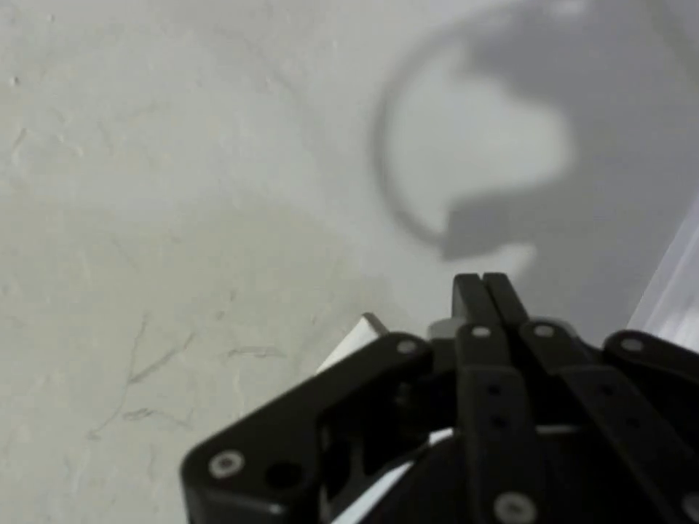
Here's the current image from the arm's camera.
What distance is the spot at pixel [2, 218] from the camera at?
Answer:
19.7cm
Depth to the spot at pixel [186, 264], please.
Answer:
22.3cm
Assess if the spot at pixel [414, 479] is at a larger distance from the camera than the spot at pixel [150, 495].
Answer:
no
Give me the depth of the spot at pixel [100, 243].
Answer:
21.0cm
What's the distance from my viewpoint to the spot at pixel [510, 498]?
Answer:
6.9cm
